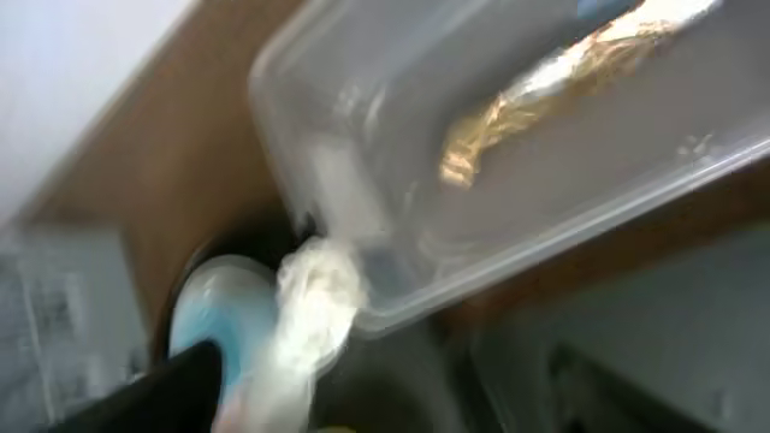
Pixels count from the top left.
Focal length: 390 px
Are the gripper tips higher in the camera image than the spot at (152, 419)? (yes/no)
Yes.

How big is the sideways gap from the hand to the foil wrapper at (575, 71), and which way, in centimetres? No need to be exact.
Right by 11 centimetres.

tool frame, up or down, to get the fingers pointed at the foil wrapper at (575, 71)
Up.

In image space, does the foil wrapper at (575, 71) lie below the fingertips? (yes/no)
No.

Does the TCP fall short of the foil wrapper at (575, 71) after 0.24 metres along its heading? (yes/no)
No.

